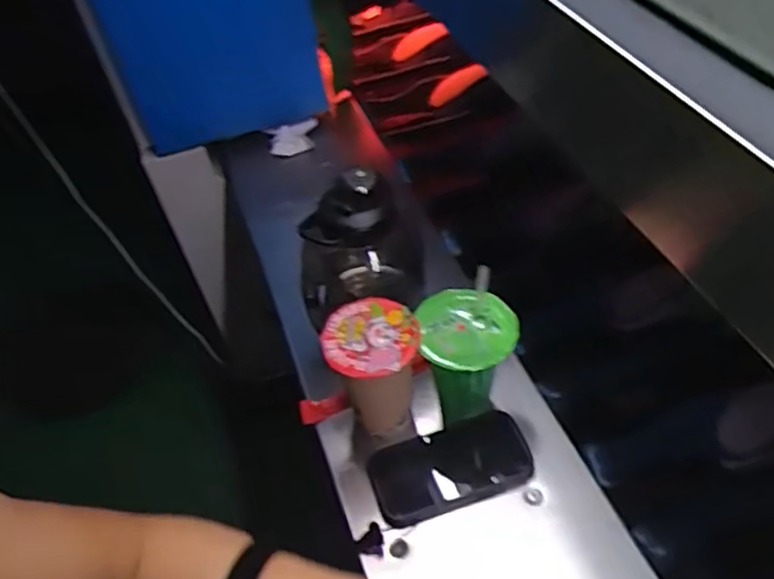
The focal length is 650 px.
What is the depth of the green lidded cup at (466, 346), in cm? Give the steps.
Endpoints: (450, 288), (489, 411)
Physical size ~ 12.7 cm
Size in pixels = sqrt((489 - 450)**2 + (411 - 288)**2) = 129 px
Depth = focal length * physical size / size in pixels = 650 * 12.7 / 129 = 64.0 cm
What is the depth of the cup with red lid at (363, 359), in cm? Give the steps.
Endpoints: (370, 297), (370, 435)
Physical size ~ 13.9 cm
Size in pixels = 435 - 297 = 138 px
Depth = focal length * physical size / size in pixels = 650 * 13.9 / 138 = 65.5 cm
